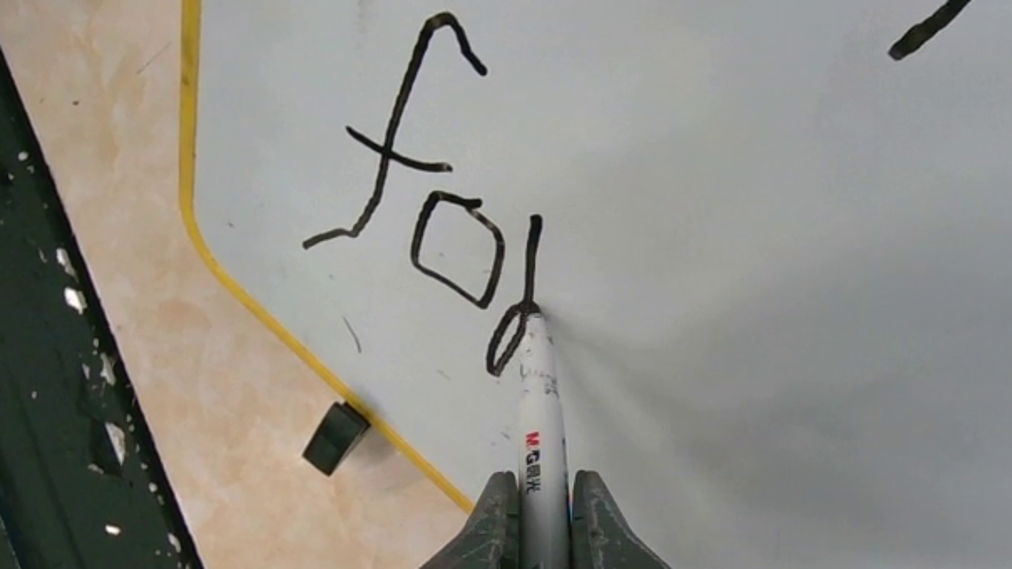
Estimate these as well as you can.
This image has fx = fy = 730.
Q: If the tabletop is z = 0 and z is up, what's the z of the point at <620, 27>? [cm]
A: 15.1
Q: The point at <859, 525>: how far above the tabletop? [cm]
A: 11.4
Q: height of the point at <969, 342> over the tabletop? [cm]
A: 15.1
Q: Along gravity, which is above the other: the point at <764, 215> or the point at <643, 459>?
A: point at <764, 215>
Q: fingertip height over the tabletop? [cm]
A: 13.7
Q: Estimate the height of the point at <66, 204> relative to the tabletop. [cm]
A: 0.0
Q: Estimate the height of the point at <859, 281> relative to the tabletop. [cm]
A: 14.7
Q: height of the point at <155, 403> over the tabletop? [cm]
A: 0.0
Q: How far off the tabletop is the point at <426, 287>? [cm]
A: 8.3
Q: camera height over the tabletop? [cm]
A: 28.6
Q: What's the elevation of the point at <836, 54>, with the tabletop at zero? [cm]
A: 16.6
